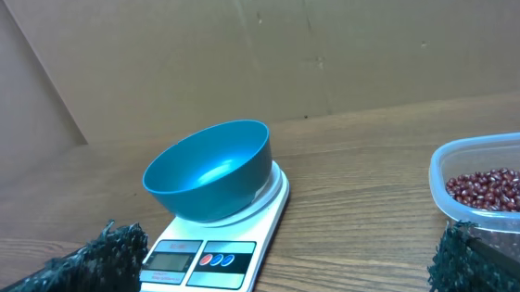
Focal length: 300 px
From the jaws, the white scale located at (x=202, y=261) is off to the left as seen in the photo.
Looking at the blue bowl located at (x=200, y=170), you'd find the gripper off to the right in this shot.
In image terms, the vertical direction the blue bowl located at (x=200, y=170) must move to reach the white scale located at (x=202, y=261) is down.
